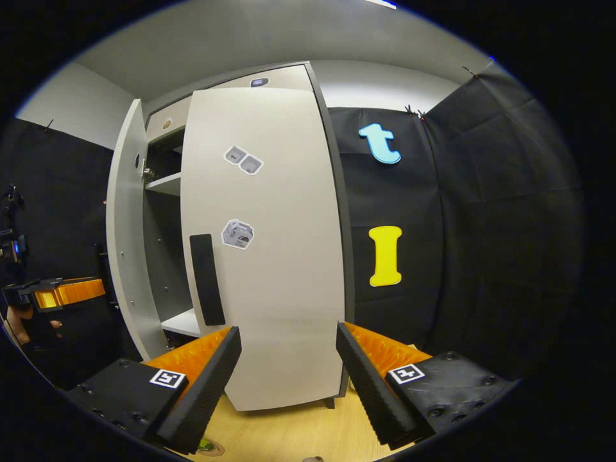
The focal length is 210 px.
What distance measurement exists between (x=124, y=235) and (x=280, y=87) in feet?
1.724

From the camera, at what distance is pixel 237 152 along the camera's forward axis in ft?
1.068

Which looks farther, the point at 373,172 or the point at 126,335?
the point at 373,172

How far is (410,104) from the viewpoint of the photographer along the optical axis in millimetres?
1138

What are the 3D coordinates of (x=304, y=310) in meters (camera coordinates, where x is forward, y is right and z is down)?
(0.332, -0.003, 0.155)

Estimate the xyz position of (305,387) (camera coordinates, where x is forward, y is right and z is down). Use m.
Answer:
(0.324, 0.008, 0.382)

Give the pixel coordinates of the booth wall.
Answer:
[480, 225]

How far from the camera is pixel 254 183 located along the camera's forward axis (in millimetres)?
329

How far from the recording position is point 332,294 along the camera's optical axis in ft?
1.114

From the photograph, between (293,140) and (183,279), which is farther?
(183,279)

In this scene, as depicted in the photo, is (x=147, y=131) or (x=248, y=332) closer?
(x=248, y=332)

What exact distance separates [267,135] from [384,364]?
1.293 feet

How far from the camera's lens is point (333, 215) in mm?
350

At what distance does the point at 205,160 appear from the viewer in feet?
1.033

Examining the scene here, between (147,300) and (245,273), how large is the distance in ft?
1.071

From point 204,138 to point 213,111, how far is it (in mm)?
79

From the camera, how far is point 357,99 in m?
1.165

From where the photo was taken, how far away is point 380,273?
965 mm
